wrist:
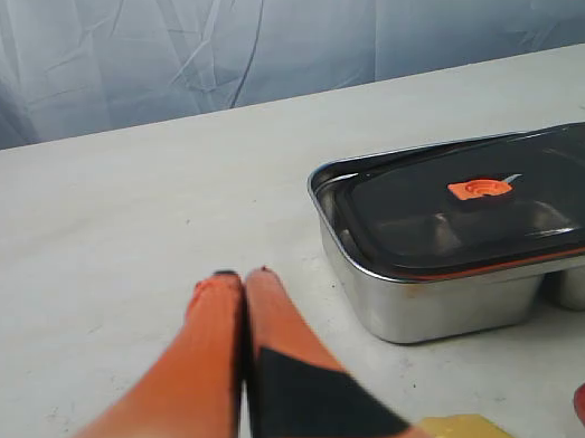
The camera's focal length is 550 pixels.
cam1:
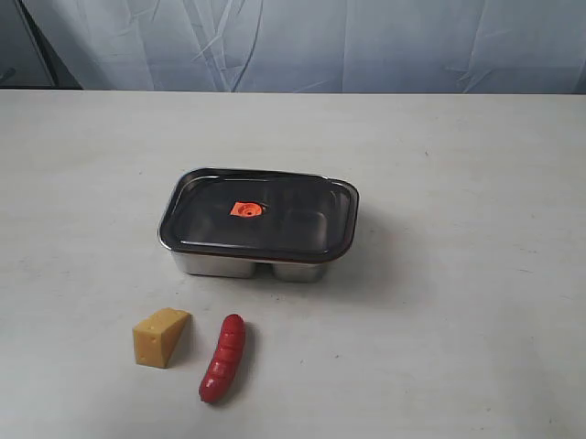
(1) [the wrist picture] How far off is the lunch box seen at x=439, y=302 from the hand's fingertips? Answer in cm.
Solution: 23.4 cm
